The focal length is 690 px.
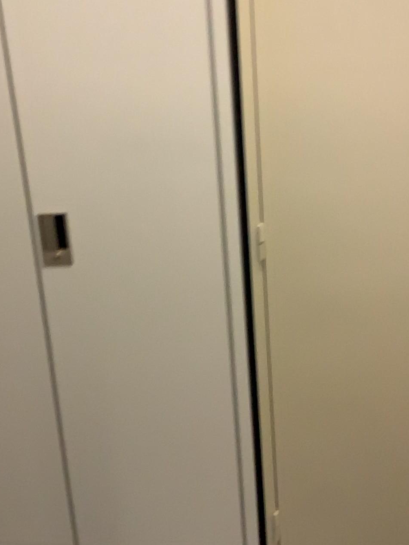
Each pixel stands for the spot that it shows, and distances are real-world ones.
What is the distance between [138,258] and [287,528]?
0.85 m

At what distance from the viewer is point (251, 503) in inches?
73.7

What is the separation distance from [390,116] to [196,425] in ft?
2.97

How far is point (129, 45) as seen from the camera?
1482 mm

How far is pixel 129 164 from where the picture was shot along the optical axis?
1.58m

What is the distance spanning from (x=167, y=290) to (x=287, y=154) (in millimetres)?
435

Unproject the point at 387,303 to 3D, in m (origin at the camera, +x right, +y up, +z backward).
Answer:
(0.44, -0.07, -1.68)

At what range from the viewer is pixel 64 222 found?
1648 millimetres

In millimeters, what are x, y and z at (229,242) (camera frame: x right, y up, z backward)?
(61, 77, -1721)

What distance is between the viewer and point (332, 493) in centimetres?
187

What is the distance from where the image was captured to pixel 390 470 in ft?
6.01

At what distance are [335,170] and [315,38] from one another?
300 mm

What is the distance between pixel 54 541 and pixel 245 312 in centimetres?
84

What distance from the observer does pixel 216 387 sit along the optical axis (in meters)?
1.77

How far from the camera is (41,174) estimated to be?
161 centimetres

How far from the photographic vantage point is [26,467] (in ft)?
6.25

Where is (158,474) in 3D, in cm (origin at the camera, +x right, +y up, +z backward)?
(-12, -53, -187)

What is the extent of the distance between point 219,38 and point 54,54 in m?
0.37
